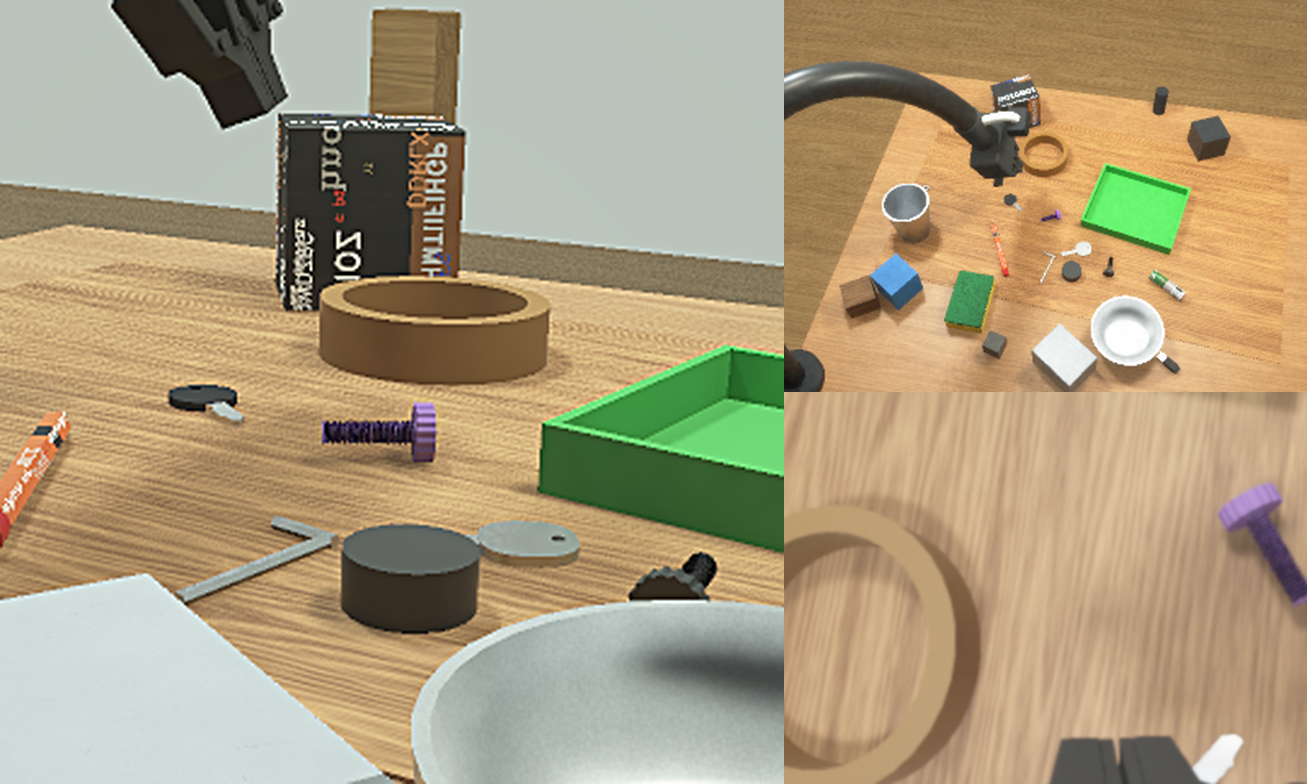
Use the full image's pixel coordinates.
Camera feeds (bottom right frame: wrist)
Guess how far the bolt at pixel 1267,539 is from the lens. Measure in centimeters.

approximately 22.2 centimetres

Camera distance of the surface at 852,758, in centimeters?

approximately 25.8 centimetres

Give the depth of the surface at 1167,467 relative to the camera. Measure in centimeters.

approximately 24.5 centimetres

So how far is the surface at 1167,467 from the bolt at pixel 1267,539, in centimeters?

approximately 4.3 centimetres

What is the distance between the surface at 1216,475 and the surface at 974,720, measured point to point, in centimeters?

approximately 11.3 centimetres

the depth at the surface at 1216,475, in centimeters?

approximately 24.1 centimetres

